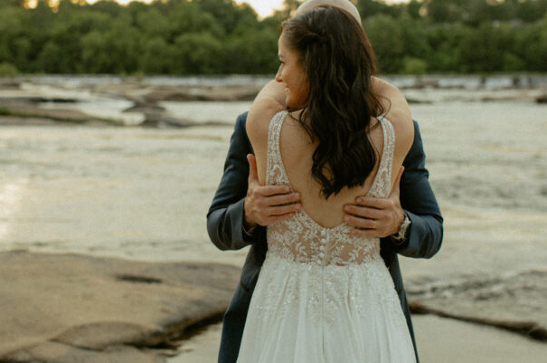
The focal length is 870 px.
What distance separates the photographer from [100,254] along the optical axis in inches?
319

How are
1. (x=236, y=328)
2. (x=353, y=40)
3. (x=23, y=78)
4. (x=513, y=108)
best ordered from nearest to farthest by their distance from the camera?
1. (x=353, y=40)
2. (x=236, y=328)
3. (x=513, y=108)
4. (x=23, y=78)

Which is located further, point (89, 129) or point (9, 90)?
point (9, 90)

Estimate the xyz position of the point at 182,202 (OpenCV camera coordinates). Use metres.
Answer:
(-1.22, 0.28, 11.62)

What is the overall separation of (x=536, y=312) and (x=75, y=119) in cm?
1968

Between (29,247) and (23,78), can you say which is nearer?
(29,247)

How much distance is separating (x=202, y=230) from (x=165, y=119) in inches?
617

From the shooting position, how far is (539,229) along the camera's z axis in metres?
9.95

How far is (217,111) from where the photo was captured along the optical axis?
3289cm

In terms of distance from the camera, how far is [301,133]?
2.19m

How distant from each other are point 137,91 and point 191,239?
122 ft

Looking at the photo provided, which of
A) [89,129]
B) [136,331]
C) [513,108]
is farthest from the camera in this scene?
[513,108]

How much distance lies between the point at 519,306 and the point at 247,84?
161 feet

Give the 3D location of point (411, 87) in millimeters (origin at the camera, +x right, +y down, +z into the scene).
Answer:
(9708, -6623, 61567)

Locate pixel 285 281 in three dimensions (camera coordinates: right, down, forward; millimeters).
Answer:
(31, 268, 2350)

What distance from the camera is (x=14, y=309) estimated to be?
5441mm

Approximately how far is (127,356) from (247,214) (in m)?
2.98

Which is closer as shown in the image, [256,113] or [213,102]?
[256,113]

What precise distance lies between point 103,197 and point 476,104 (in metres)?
32.5

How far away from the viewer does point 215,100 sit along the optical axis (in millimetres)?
39244

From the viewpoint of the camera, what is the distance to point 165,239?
357 inches

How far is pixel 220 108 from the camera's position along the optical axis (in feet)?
117

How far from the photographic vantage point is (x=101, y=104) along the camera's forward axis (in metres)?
35.8
